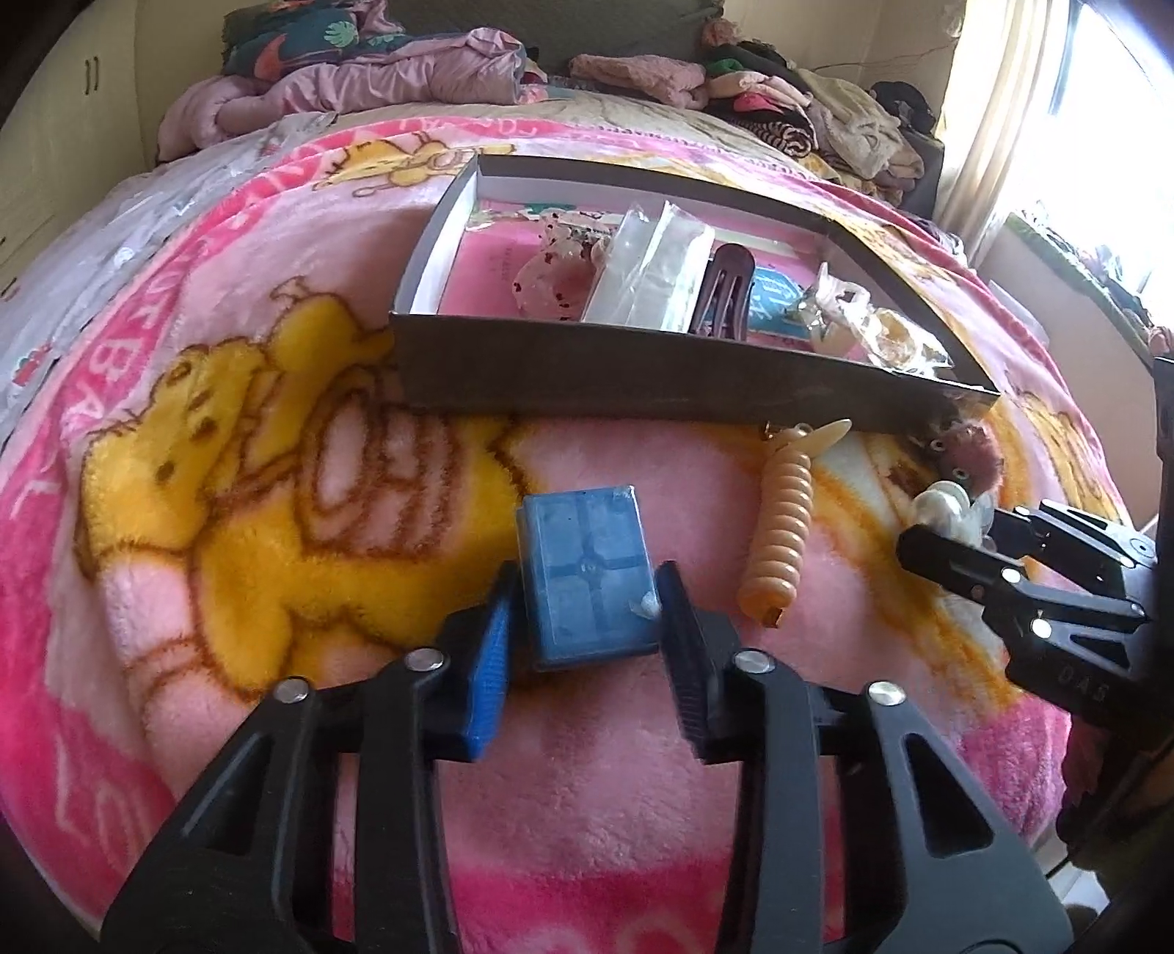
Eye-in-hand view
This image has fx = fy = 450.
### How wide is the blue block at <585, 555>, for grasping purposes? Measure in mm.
30

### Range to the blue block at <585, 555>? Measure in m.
0.105

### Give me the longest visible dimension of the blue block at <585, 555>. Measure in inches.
1.6

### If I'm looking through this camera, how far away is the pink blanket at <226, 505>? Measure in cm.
11.0

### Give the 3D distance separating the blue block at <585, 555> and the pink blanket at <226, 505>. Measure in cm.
11.4

